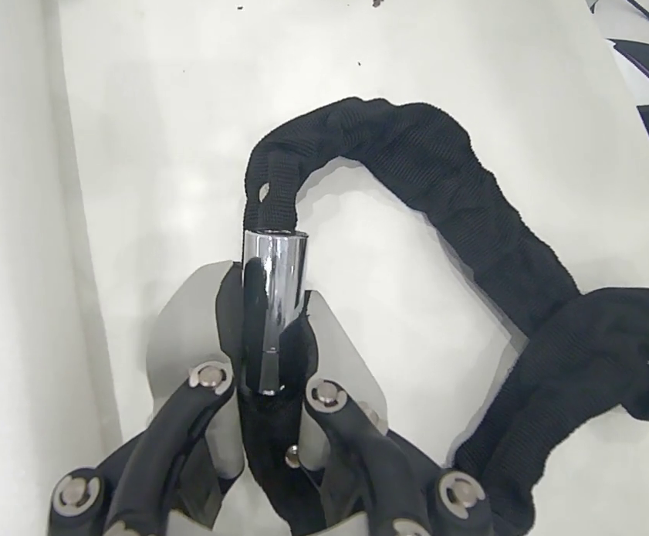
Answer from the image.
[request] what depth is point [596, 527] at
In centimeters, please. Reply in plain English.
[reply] The z-distance from the camera to point [596, 527] is 14.8 cm.
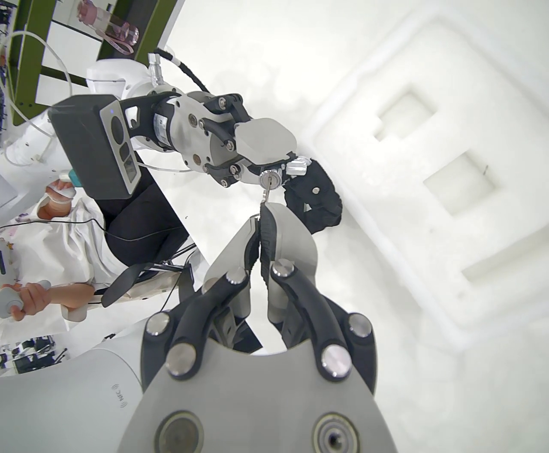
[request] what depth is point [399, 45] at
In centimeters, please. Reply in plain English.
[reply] The z-distance from the camera to point [399, 45] is 19.5 cm.
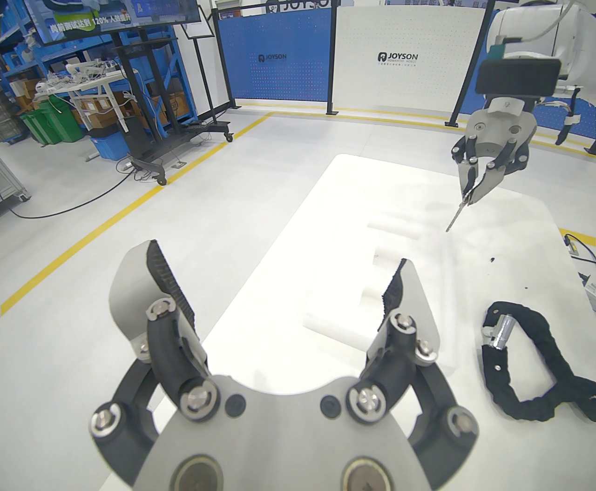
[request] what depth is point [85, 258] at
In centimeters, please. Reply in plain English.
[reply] The z-distance from the camera to point [85, 258] is 132.6 cm.
